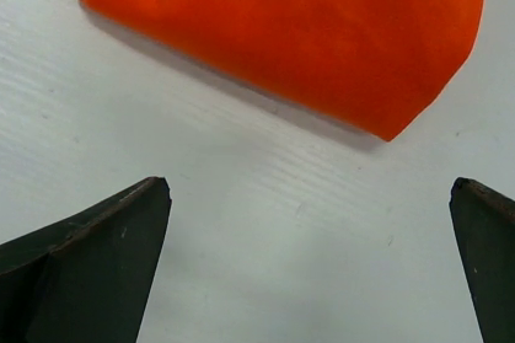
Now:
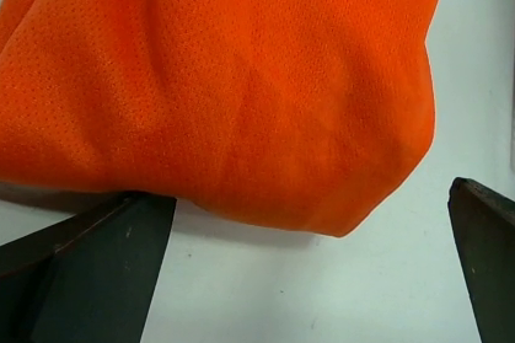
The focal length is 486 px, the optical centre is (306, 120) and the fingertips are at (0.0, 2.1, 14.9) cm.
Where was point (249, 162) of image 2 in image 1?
[267, 29]
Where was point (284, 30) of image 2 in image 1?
out of view
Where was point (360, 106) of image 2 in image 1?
[381, 5]
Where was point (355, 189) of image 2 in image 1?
[378, 81]
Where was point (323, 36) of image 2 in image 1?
out of view
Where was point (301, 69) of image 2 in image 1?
out of view
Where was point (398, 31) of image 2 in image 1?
out of view
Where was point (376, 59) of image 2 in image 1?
out of view
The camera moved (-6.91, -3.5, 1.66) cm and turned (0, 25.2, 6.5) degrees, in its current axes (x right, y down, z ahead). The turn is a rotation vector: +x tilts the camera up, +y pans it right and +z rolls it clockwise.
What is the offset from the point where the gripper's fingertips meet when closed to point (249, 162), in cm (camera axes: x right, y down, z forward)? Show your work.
Same point in image 1: (267, 29)
Lens distortion: small
With the camera's turn undone = (267, 29) rotated by (0, -25.2, -6.5) degrees = (16, 34)
Shift in x = 16 - 249 = -233 px
Pixels from centre = 16 - 306 = -290 px
Depth = (focal length · move right - pixels from centre · move ahead) / shift = (486 · (-6.91) - (-290) · 1.66) / (-233) = (-3358.26 - (-481.4)) / (-233) = -2876.86 / (-233) = 12.3 cm
Right of the camera = (x - centre x) · depth / focal length = (249 - 306) · 12.3 / 486 = -1.4 cm
Down from the camera = (y - centre y) · depth / focal length = (162 - 120) · 12.3 / 486 = 1.1 cm
Offset = (right, down, depth) - fingertips = (-1.4, 1.1, 12.3) - (0.0, 2.1, 14.9) = (-1.4, -1.0, -2.6) cm
Between the fingers? no
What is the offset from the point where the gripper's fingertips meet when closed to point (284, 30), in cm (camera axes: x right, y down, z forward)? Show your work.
Same point in image 1: out of view, so can't triangulate
Depth ≈ 12.9 cm
Right of the camera = (x - centre x) · depth / focal length = (284 - 306) · 12.9 / 486 = -0.6 cm
Down from the camera = (y - centre y) · depth / focal length = (30 - 120) · 12.9 / 486 = -2.4 cm
Offset = (right, down, depth) - fingertips = (-0.6, -2.4, 12.9) - (0.0, 2.1, 14.9) = (-0.6, -4.5, -2.0) cm
Between the fingers? no
